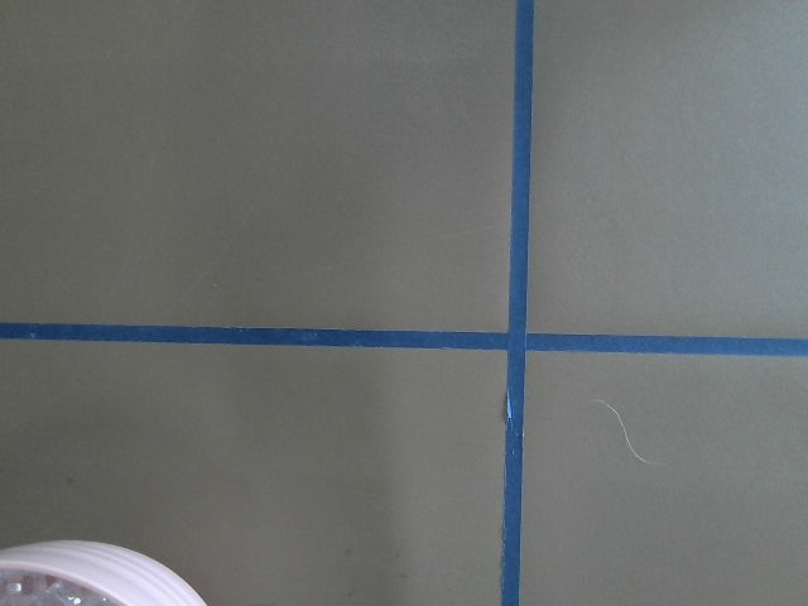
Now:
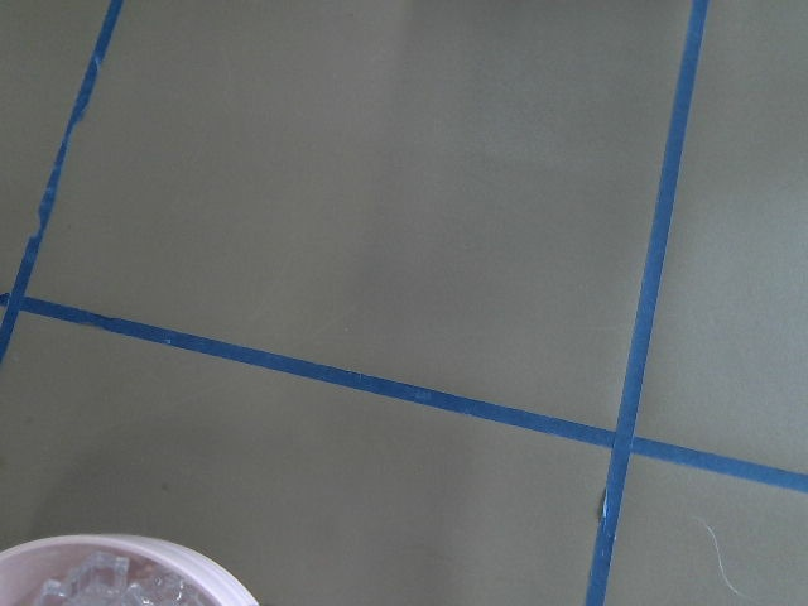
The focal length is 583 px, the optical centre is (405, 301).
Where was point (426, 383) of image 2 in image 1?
[310, 323]
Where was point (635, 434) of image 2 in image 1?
[528, 331]
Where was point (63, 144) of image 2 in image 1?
out of view
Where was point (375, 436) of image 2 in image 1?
[270, 387]
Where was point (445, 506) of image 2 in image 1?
[353, 441]
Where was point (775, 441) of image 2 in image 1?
[666, 309]
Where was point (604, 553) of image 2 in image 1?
[515, 452]
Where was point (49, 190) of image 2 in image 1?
out of view
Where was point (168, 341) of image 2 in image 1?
[33, 335]
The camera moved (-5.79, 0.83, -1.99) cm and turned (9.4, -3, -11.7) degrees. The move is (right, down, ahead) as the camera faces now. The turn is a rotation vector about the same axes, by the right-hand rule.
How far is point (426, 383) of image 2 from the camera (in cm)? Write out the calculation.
Same point in image 1: (310, 323)
Lens distortion: small
Corrected for the turn = (310, 323) rotated by (-9.4, 3, 11.7) degrees = (327, 402)
Parallax in x = 327 - 426 = -99 px
Pixels from centre = 327 - 405 = -78 px
Depth = (focal length · move right - pixels from centre · move ahead) / parallax = (583 · (-5.79) - (-78) · (-1.99)) / (-99) = (-3375.57 - 155.22) / (-99) = -3530.79 / (-99) = 35.7 cm
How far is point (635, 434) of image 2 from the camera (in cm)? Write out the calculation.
Same point in image 1: (528, 331)
Lens distortion: small
Corrected for the turn = (528, 331) rotated by (-9.4, 3, 11.7) degrees = (545, 458)
Parallax in x = 545 - 635 = -90 px
Pixels from centre = 545 - 405 = 140 px
Depth = (focal length · move right - pixels from centre · move ahead) / parallax = (583 · (-5.79) - 140 · (-1.99)) / (-90) = (-3375.57 - (-278.6)) / (-90) = -3096.97 / (-90) = 34.4 cm
